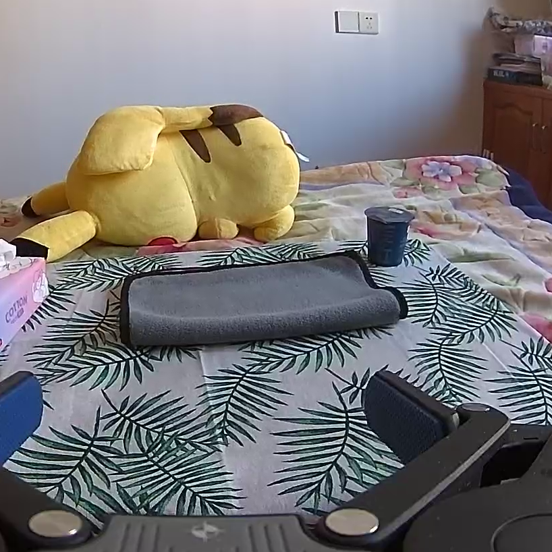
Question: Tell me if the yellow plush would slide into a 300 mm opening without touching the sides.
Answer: Yes

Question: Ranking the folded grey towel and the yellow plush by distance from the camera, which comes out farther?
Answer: The yellow plush

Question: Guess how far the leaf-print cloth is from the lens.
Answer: 393 mm

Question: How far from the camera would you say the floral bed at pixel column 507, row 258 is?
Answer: 671 mm

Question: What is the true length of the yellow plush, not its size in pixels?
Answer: 370 mm

